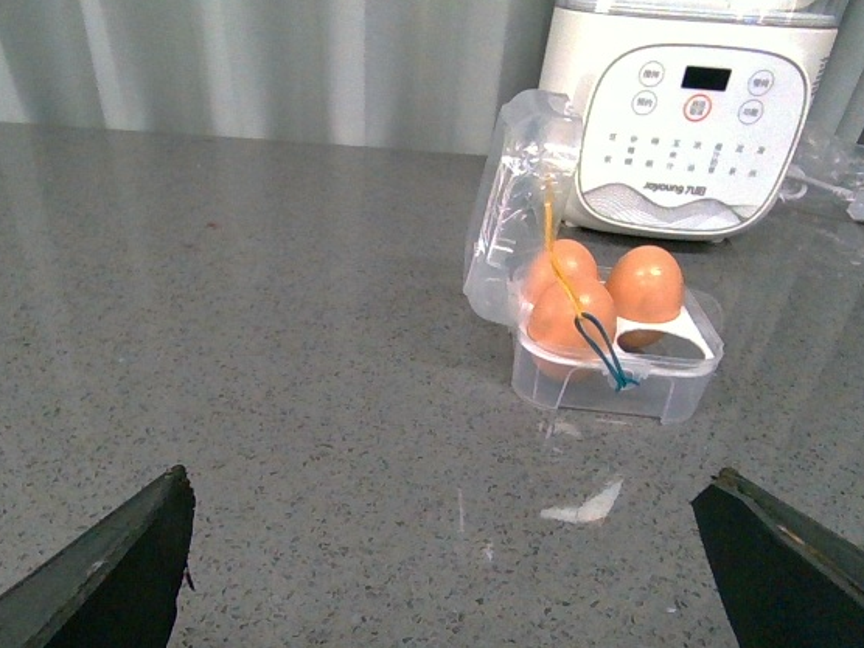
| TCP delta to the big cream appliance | Right by 20.6 cm, up by 2.7 cm, forward by 39.9 cm. |
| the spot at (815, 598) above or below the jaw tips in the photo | Below. |
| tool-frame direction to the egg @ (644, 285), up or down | Down. |
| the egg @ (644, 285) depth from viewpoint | 32.8 cm. |
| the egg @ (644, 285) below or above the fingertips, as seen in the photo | Above. |
